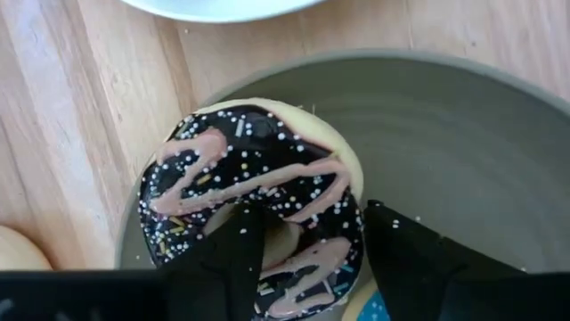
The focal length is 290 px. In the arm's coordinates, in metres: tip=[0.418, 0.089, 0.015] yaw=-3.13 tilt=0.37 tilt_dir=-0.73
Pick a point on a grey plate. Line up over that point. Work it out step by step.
Grey plate: at (463, 134)
Where the gripper would land: (313, 210)
Offset right in the image ~ 0.051 m
Offset up in the image ~ 0.028 m
Image right, in the arm's axes = (cos(yaw), sin(yaw)) = (cos(-3.13), sin(-3.13)) = (-1.000, -0.012)
Image up, in the arm's axes = (-sin(yaw), cos(yaw)) = (0.012, -1.000)
Move = offset right * image right + offset up * image up = 0.051 * (-1.000, -0.012) + 0.028 * (0.012, -1.000) = (-0.051, -0.029) m
Goal = tip + move = (0.418, 0.089) + (-0.051, -0.029) = (0.367, 0.060) m
Distance to move = sqrt((-0.051)**2 + (-0.029)**2) = 0.059 m
Lined up before the move (within 0.02 m)? 0.059 >= 0.02, so no
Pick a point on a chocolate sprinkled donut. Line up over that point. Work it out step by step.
Chocolate sprinkled donut: at (258, 201)
Where the gripper would land: (313, 210)
Offset right in the image ~ -0.012 m
Offset up in the image ~ 0.008 m
Image right, in the arm's axes = (cos(yaw), sin(yaw)) = (cos(-3.13), sin(-3.13)) = (-1.000, -0.012)
Image up, in the arm's axes = (-sin(yaw), cos(yaw)) = (0.012, -1.000)
Move = offset right * image right + offset up * image up = -0.012 * (-1.000, -0.012) + 0.008 * (0.012, -1.000) = (0.012, -0.008) m
Goal = tip + move = (0.418, 0.089) + (0.012, -0.008) = (0.430, 0.081) m
Distance to move = sqrt(0.012**2 + (-0.008)**2) = 0.014 m
Lined up before the move (within 0.02 m)? 0.014 < 0.02, so yes
